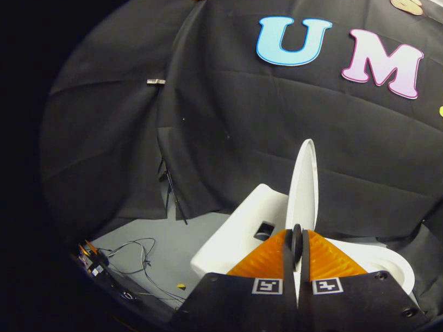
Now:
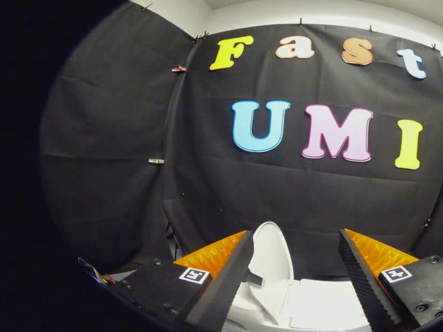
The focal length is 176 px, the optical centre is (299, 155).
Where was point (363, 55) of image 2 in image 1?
[413, 7]
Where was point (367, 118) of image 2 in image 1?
[417, 57]
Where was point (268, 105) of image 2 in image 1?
[305, 21]
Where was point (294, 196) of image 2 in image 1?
[324, 125]
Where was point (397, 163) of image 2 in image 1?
[441, 112]
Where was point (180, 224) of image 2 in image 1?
[175, 158]
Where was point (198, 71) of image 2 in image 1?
out of view
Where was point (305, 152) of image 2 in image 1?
[345, 73]
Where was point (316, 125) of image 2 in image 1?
[361, 48]
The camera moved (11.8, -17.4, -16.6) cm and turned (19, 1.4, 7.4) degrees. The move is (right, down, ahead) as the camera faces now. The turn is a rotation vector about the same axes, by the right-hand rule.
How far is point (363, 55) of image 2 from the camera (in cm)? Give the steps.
Same point in image 1: (413, 7)
Lens distortion: too large to triangulate
Depth by eye ≈ 92.0 cm
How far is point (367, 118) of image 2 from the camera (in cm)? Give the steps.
Same point in image 1: (417, 57)
Lens distortion: too large to triangulate
Depth by eye ≈ 92.4 cm
